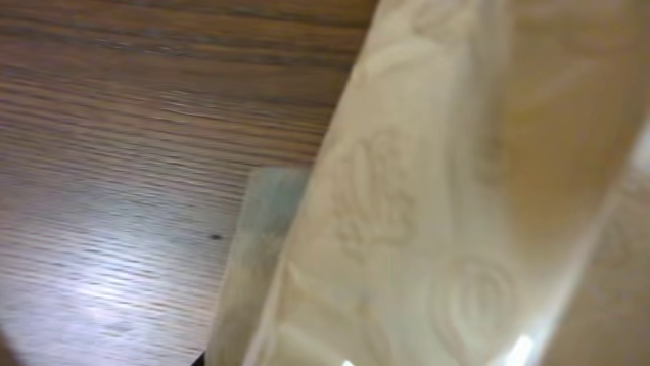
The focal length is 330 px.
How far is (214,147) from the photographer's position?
97mm

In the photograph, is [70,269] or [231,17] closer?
[231,17]

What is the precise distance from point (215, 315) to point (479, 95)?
0.102 meters

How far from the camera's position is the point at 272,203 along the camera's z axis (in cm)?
9.3

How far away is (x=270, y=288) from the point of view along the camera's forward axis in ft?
0.316

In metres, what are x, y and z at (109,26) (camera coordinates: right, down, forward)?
(-0.060, -0.044, 0.092)

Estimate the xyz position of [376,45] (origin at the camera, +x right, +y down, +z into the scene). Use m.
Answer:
(0.013, -0.034, 0.083)

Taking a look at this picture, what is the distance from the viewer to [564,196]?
0.084 meters

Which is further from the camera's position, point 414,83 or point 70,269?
point 70,269

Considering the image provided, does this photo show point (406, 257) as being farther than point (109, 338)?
No

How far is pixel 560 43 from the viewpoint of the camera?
78 mm

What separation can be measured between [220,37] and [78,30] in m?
0.042

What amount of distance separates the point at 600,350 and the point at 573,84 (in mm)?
73

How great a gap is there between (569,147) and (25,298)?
6.88 inches

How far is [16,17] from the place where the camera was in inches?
3.71

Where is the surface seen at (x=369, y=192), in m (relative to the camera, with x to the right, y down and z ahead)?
(0.012, 0.003, 0.086)

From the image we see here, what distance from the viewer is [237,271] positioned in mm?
101

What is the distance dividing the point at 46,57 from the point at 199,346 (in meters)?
0.101

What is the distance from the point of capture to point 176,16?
9.0 cm

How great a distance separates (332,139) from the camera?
0.288ft
